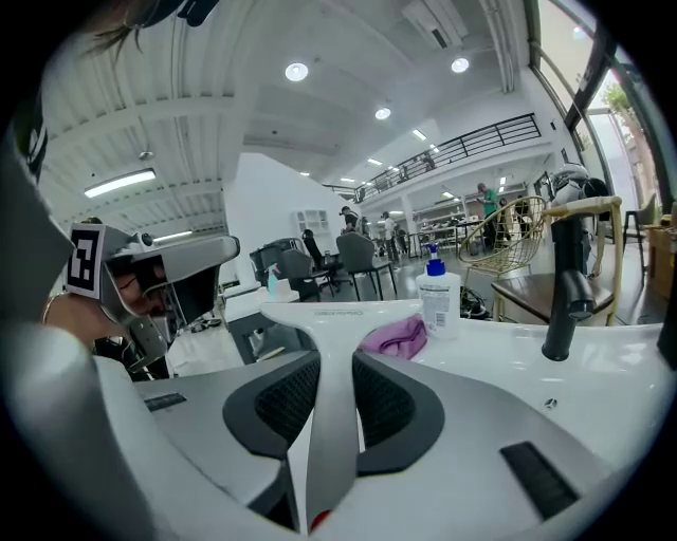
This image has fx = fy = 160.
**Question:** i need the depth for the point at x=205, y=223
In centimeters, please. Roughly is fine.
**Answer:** Approximately 382 cm.

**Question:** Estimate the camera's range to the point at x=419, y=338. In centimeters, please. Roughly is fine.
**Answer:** Roughly 25 cm from the viewpoint.

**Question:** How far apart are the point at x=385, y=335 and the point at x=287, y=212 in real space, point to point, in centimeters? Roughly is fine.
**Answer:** About 375 cm apart.

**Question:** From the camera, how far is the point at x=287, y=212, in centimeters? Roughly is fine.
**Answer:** The camera is 349 cm from the point at x=287, y=212.

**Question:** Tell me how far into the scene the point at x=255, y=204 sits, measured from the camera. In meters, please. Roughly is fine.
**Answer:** That's 2.90 m.

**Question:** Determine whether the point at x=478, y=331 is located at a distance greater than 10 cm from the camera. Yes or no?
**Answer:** Yes

